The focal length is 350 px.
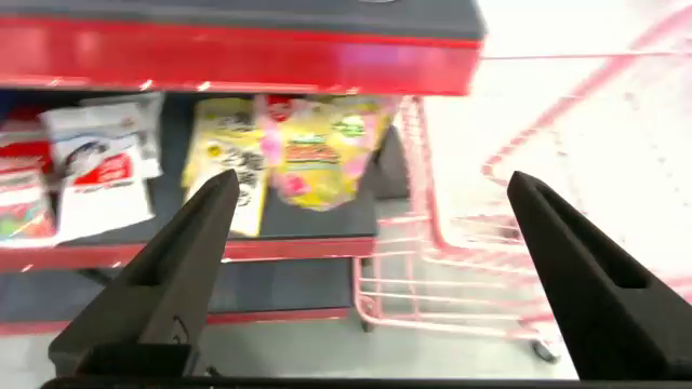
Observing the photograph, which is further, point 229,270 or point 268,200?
point 229,270

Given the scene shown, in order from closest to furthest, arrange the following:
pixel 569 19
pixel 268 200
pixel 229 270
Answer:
pixel 268 200 < pixel 229 270 < pixel 569 19

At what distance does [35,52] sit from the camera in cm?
21.9

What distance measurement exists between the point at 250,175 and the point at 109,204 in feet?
0.727

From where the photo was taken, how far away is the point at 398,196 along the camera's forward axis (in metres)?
1.190

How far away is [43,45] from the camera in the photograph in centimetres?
21.7

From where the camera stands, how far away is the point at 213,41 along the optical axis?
22.6cm

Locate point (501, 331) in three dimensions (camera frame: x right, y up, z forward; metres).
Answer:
(0.446, -0.383, 1.006)

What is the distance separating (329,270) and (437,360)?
0.402 m

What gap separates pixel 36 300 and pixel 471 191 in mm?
1318

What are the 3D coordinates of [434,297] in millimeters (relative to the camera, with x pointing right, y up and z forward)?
(249, -281, 981)

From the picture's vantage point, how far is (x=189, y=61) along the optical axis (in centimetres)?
23.2

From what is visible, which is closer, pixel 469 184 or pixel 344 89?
pixel 344 89

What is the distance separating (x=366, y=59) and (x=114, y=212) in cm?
51.2

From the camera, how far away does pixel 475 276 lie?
112.2 cm

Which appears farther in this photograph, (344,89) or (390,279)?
(390,279)

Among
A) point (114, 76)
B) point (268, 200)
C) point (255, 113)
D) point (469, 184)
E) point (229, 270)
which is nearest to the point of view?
point (114, 76)

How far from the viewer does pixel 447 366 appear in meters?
1.005

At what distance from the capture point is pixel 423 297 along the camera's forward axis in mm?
985

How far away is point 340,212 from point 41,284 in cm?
81.6

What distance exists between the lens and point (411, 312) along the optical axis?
1031 millimetres

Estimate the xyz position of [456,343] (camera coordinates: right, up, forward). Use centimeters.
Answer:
(32.8, -42.7, 103.2)

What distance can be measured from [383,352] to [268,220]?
0.605 metres
